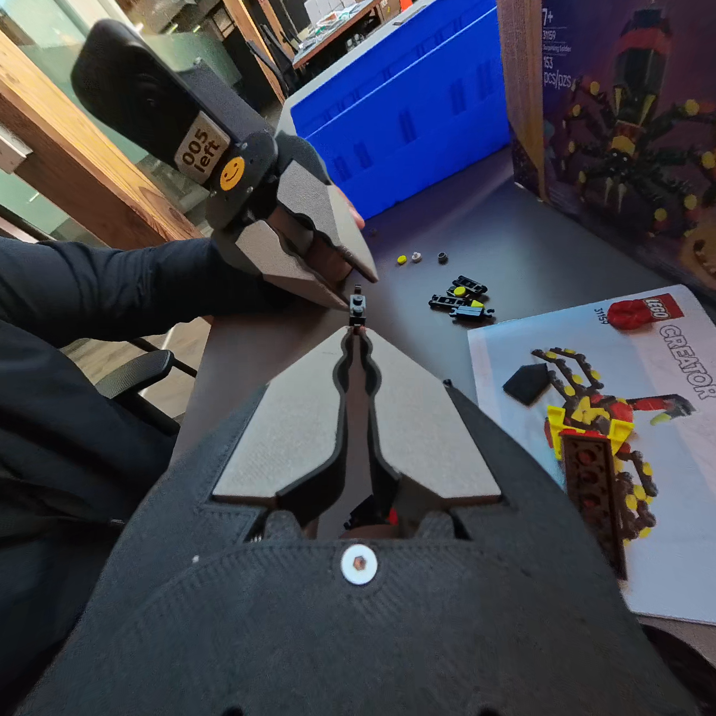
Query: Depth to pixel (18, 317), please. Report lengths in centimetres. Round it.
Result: It's about 32 centimetres away.
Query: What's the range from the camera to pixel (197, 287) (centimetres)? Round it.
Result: Around 35 centimetres.
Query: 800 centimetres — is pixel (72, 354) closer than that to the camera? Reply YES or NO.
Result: YES.
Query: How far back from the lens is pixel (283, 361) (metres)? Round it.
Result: 0.28 metres from the camera.
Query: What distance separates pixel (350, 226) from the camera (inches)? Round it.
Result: Maybe 7 inches.
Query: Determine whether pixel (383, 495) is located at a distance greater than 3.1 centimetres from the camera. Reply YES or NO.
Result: YES.
